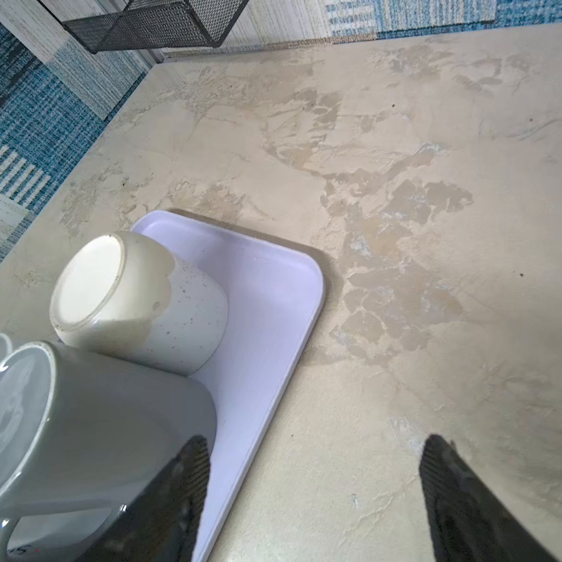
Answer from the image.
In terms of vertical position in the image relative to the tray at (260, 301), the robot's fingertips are further down.
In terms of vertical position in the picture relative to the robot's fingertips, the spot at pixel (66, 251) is further up.
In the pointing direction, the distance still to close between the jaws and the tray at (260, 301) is 0.17 metres.
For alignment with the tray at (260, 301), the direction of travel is left.
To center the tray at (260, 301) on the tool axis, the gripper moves 0.04 metres left and 0.05 metres down.
